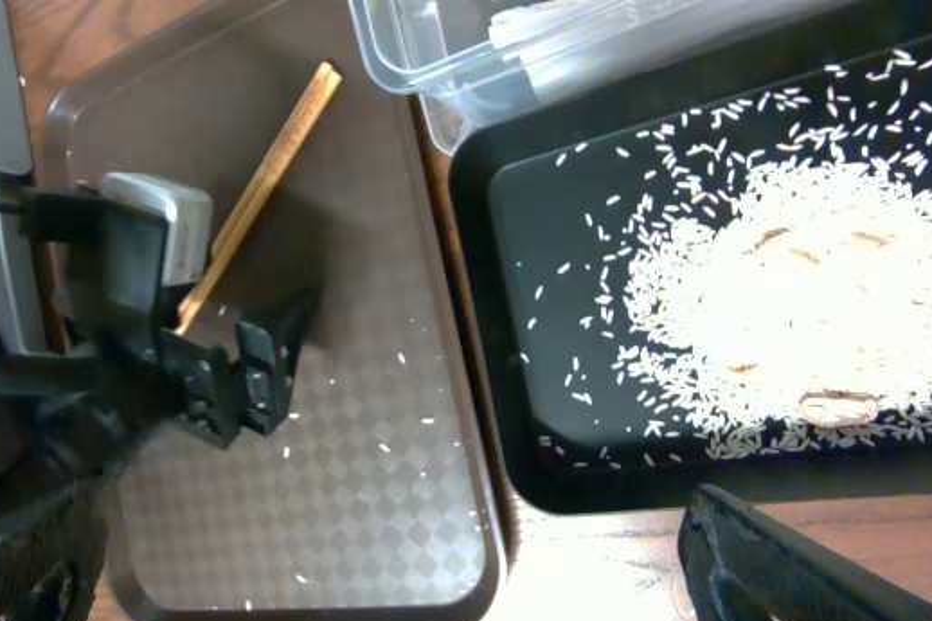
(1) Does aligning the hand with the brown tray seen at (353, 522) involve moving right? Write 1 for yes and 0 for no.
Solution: 0
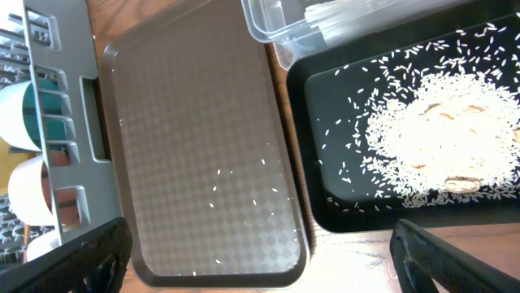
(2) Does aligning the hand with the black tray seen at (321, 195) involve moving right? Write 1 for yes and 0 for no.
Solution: 1
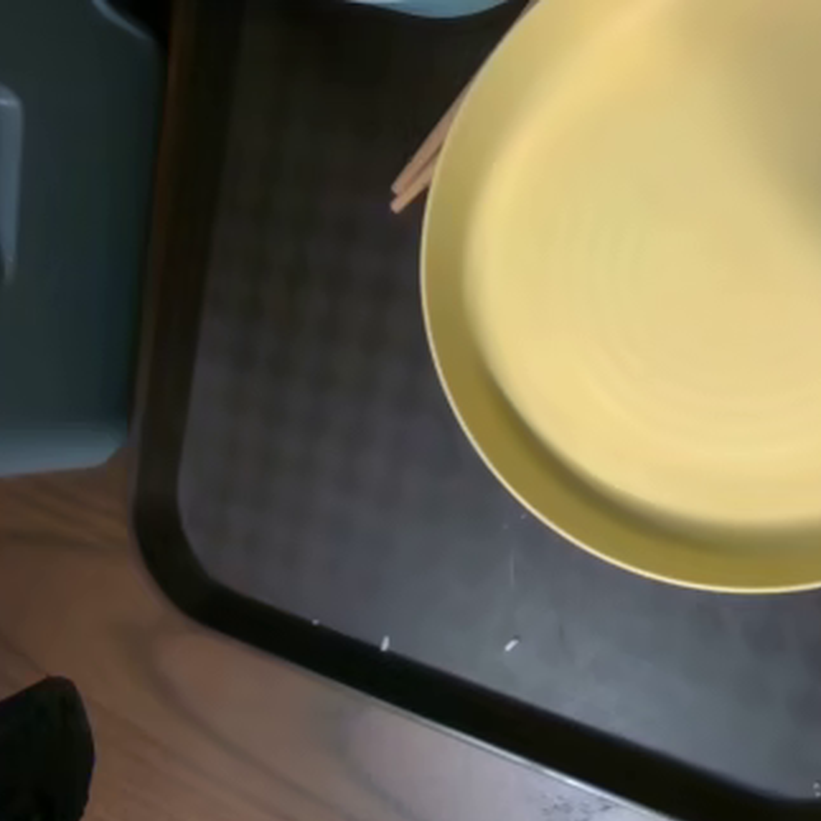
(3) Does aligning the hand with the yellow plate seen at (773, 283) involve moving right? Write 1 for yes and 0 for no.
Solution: 1
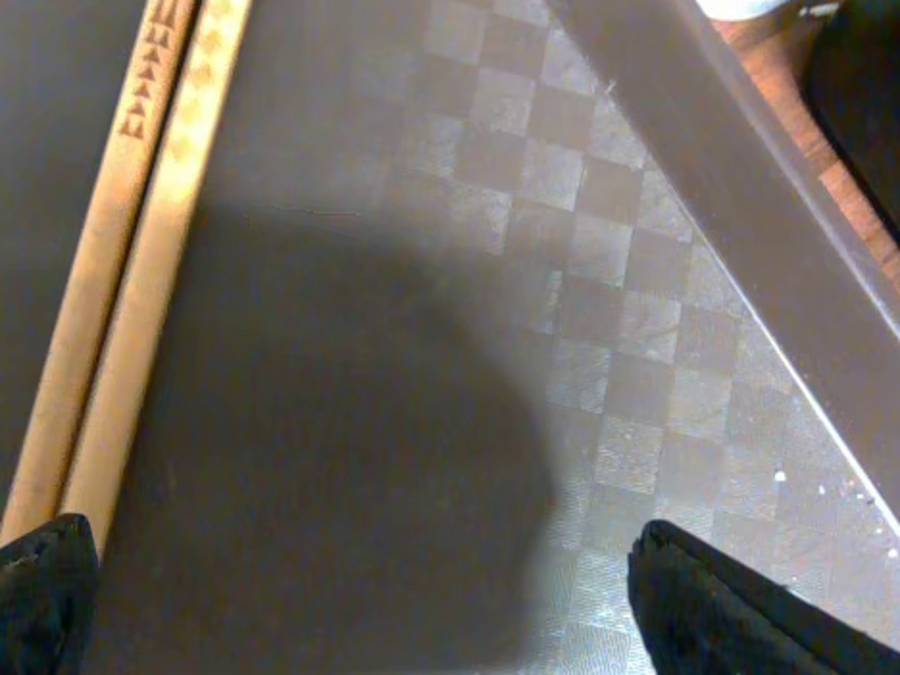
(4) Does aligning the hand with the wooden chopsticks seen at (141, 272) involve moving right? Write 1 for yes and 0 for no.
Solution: 0
